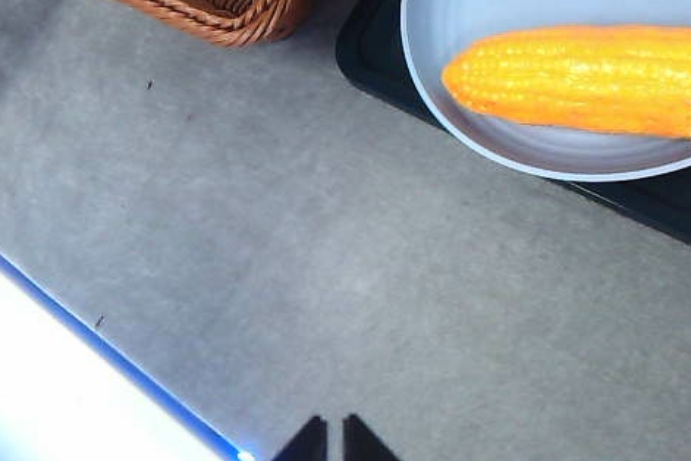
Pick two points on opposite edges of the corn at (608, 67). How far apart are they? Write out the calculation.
Physical span ≈ 4.4 cm
Endpoints: (605, 131), (610, 27)
Span in pixels = sqrt((610 - 605)^2 + (131 - 27)^2) = 104 px
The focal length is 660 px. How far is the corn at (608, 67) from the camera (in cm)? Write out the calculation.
Distance from the camera = focal length * physical span / span in pixels = 660 * 4.4 / 104 = 27.9 cm
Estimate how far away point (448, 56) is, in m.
0.349
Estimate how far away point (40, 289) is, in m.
0.442
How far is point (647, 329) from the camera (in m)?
0.297
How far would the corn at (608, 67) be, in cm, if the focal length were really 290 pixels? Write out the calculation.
Distance from the camera = focal length * physical span / span in pixels = 290 * 4.4 / 104 = 12.3 cm
